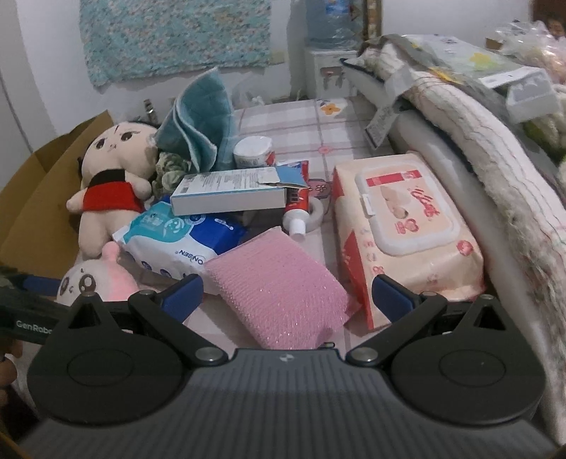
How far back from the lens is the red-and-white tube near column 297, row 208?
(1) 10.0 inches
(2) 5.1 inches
1
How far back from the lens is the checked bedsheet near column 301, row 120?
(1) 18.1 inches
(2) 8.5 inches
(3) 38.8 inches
1
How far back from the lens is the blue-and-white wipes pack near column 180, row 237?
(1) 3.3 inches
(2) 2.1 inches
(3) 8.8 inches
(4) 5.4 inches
3
